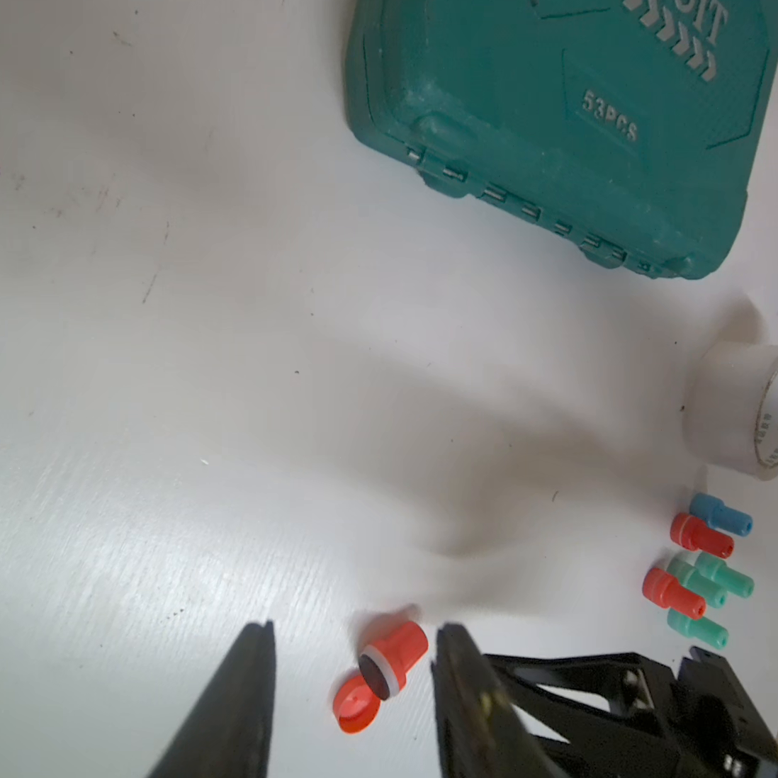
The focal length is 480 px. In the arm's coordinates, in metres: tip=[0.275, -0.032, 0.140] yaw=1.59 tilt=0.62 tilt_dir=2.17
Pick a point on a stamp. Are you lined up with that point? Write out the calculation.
Stamp: pixel (395, 652)
Where the gripper would land if it went straight down: (204, 467)
Offset right in the picture: about 0.092 m
Offset up in the picture: about -0.109 m
Picture right, in the arm's axes = (cos(yaw), sin(yaw)) = (cos(1.59), sin(1.59)) = (-0.019, 1.000)
Picture up, in the arm's axes = (-sin(yaw), cos(yaw)) = (-1.000, -0.019)
Move = offset right * picture right + offset up * picture up = 0.092 * (-0.019, 1.000) + (-0.109) * (-1.000, -0.019) = (0.107, 0.094) m
Target = tip + move = (0.275, -0.032) + (0.107, 0.094) = (0.382, 0.062) m
Distance to move = sqrt(0.107^2 + 0.094^2) = 0.142 m
Lined up (within 0.02 m)? 0.142 >= 0.02, so no
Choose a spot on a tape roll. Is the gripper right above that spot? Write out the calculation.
Tape roll: pixel (750, 414)
Where the gripper would land if it went straight down: (204, 467)
Offset right in the picture: about 0.373 m
Offset up in the picture: about -0.010 m (as if seen from straight overhead; perspective puts the point's pixel above the landing spot)
Picture right, in the arm's axes = (cos(yaw), sin(yaw)) = (cos(1.59), sin(1.59)) = (-0.019, 1.000)
Picture up, in the arm's axes = (-sin(yaw), cos(yaw)) = (-1.000, -0.019)
Move = offset right * picture right + offset up * picture up = 0.373 * (-0.019, 1.000) + (-0.010) * (-1.000, -0.019) = (0.003, 0.373) m
Target = tip + move = (0.275, -0.032) + (0.003, 0.373) = (0.278, 0.341) m
Distance to move = sqrt(0.003^2 + 0.373^2) = 0.373 m
Lined up (within 0.02 m)? 0.373 >= 0.02, so no
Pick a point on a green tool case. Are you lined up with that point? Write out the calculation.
Green tool case: pixel (560, 103)
Where the gripper would land if it went straight down: (204, 467)
Offset right in the picture: about 0.137 m
Offset up in the picture: about 0.141 m
Picture right, in the arm's axes = (cos(yaw), sin(yaw)) = (cos(1.59), sin(1.59)) = (-0.019, 1.000)
Picture up, in the arm's axes = (-sin(yaw), cos(yaw)) = (-1.000, -0.019)
Move = offset right * picture right + offset up * picture up = 0.137 * (-0.019, 1.000) + 0.141 * (-1.000, -0.019) = (-0.144, 0.134) m
Target = tip + move = (0.275, -0.032) + (-0.144, 0.134) = (0.131, 0.102) m
Distance to move = sqrt((-0.144)^2 + 0.134^2) = 0.197 m
Lined up (within 0.02 m)? 0.197 >= 0.02, so no
